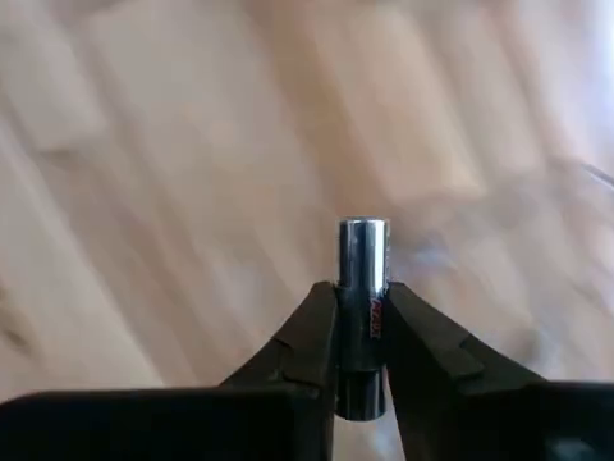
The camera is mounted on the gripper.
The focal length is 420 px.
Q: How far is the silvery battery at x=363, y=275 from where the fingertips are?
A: 1.5 centimeters
